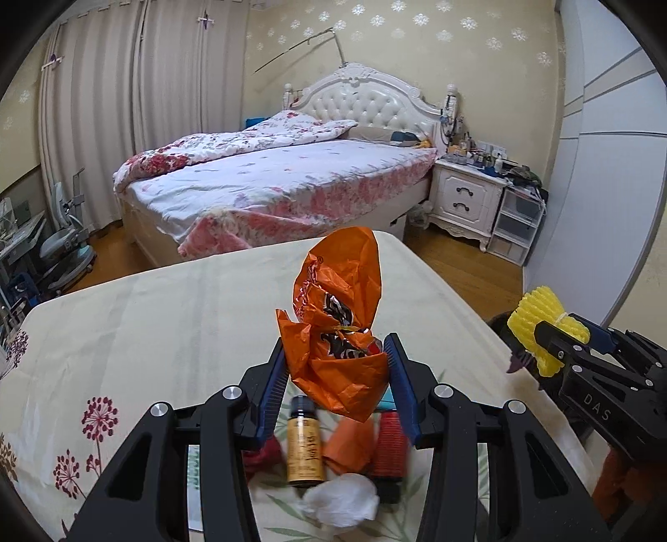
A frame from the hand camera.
Seen from the camera, the small brown bottle lies at a depth of 6 inches.
